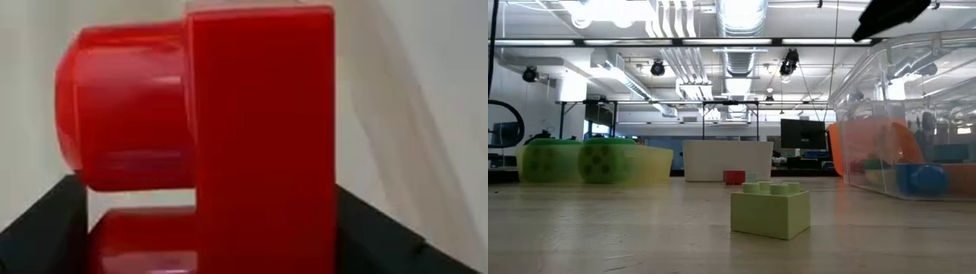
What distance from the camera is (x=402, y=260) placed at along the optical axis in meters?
0.08

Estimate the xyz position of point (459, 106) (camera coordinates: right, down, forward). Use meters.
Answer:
(0.104, -0.016, 0.310)

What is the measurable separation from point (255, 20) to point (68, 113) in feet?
0.11

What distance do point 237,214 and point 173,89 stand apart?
20 millimetres

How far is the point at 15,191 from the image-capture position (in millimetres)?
308

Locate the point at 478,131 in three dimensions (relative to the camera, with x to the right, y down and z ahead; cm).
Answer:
(11.1, -0.3, 30.6)

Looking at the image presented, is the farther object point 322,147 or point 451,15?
point 451,15

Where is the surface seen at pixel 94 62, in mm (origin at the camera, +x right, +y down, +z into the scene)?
(-23, -11, 84)

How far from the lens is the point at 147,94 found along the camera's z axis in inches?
3.27

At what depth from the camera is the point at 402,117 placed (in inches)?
12.19

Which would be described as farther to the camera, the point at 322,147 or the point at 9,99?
the point at 9,99

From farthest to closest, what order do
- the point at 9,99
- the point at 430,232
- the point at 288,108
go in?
the point at 9,99, the point at 430,232, the point at 288,108

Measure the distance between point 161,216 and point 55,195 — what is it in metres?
0.02

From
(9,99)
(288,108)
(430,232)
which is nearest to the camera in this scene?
(288,108)

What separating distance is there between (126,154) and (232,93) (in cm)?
2.1

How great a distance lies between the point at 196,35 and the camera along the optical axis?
0.240 feet

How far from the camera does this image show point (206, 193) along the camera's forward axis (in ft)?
0.26

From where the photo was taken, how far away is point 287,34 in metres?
0.07

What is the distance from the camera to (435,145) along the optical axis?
305 millimetres

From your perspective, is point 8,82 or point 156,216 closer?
point 156,216

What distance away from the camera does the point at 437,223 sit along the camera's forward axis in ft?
0.96
